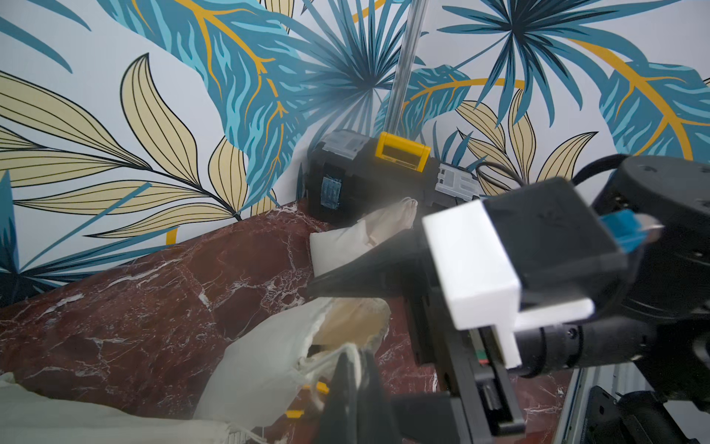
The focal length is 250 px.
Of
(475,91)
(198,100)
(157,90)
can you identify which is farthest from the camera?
(475,91)

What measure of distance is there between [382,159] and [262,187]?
315 millimetres

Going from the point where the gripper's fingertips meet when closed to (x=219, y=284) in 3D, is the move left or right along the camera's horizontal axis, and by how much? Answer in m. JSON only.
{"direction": "left", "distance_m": 0.270}

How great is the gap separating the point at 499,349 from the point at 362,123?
751 mm

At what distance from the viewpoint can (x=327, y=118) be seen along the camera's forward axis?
2.244 feet

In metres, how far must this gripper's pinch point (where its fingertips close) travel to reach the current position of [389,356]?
0.407

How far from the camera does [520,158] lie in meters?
0.626

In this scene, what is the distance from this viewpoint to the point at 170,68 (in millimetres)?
403

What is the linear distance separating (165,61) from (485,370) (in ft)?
1.801

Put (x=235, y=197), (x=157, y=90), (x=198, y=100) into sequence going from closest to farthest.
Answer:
1. (x=157, y=90)
2. (x=198, y=100)
3. (x=235, y=197)

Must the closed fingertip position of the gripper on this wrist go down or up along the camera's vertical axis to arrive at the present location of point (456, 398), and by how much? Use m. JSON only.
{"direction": "down", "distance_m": 0.027}

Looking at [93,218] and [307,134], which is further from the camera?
[307,134]

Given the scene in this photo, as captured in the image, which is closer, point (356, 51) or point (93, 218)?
point (93, 218)

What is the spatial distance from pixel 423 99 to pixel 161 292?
0.799 metres

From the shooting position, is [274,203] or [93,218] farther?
[274,203]

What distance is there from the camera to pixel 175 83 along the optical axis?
41.7cm

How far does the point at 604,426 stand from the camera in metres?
0.396

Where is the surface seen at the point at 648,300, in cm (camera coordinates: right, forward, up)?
(14.8, 12.5, -3.7)

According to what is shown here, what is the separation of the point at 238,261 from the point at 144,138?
26.7 cm

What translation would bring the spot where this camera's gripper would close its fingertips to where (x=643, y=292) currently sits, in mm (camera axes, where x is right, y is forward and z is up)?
(146, 29, 17)

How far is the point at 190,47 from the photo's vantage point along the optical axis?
0.407 m

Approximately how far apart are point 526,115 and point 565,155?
121 mm

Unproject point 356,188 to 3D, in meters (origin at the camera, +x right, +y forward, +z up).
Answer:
(0.004, 0.573, 0.070)

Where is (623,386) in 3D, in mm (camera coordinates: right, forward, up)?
(525, 483, -301)

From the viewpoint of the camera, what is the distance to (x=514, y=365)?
0.124 metres

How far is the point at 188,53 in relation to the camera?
1.344ft

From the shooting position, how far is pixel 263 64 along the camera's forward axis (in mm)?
501
